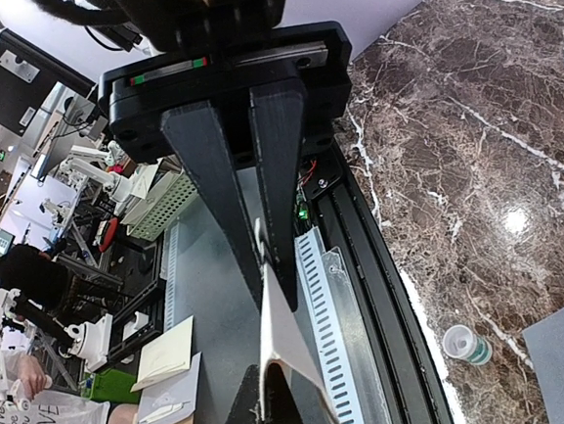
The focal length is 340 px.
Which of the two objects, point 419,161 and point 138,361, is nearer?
point 419,161

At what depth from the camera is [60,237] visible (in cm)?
296.9

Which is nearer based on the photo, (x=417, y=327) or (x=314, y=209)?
(x=417, y=327)

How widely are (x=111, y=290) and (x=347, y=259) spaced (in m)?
2.834

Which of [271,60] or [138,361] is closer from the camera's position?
[271,60]

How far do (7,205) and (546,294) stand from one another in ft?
13.558

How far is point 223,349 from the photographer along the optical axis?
19.65 inches

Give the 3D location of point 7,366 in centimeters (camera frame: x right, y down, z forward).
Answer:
(-66.7, 38.7, 56.7)

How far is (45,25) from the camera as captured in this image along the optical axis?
18.83 inches

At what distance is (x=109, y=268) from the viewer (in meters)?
3.460

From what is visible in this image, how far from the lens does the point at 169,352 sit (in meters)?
0.589

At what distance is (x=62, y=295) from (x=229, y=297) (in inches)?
87.51

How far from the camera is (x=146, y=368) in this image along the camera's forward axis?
619 mm

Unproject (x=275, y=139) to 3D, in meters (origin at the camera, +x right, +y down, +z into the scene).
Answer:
(-0.002, -0.024, 0.110)

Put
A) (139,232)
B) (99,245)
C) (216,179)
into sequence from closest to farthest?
(216,179)
(139,232)
(99,245)

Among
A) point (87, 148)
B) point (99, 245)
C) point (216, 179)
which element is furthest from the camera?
point (99, 245)

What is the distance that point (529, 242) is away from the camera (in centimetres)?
26.2

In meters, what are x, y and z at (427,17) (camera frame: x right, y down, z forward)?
(0.272, -0.352, 0.505)

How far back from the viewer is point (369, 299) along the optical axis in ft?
1.217

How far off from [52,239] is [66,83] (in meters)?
3.245

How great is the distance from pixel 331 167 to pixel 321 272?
0.165 metres

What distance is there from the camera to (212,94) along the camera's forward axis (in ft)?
0.357
